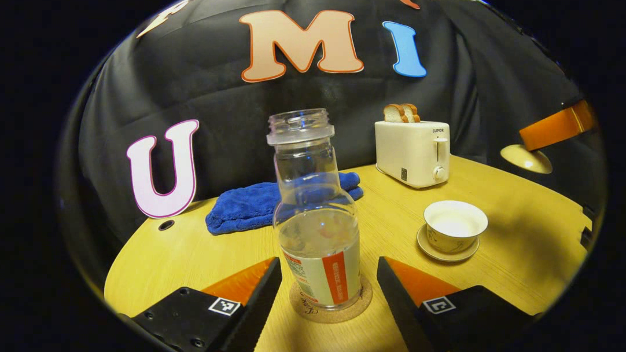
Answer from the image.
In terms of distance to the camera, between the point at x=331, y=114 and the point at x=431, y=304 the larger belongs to the point at x=331, y=114.
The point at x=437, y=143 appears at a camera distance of 31.0 centimetres.
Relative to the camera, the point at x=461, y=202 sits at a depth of 18.6 centimetres.
